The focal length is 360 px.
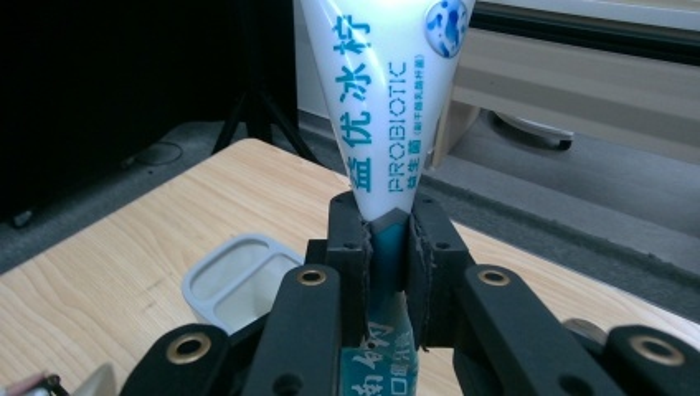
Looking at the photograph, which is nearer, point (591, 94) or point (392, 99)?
point (392, 99)

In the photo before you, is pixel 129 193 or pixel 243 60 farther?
pixel 129 193

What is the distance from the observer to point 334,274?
2.81 inches

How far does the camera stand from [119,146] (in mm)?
1498

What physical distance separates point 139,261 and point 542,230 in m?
1.32

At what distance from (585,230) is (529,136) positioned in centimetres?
66.3

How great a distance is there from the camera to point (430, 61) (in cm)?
7.2

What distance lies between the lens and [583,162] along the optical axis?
1630 mm

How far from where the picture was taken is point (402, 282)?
94 millimetres

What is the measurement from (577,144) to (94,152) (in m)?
2.16

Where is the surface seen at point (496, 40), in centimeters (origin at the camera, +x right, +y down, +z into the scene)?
(49.3, -53.0, 120.0)

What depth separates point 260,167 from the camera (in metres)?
0.57

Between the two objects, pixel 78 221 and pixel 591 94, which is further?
pixel 78 221

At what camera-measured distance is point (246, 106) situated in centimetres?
152.5

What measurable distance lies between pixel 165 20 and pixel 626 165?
207.9cm

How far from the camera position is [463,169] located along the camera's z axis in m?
1.58

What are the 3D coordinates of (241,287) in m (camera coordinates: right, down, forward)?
(-0.080, 0.068, 0.268)

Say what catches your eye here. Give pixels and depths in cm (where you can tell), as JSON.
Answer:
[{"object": "open box", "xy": [240, 276]}, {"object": "tube", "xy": [388, 124], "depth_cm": 7.7}]
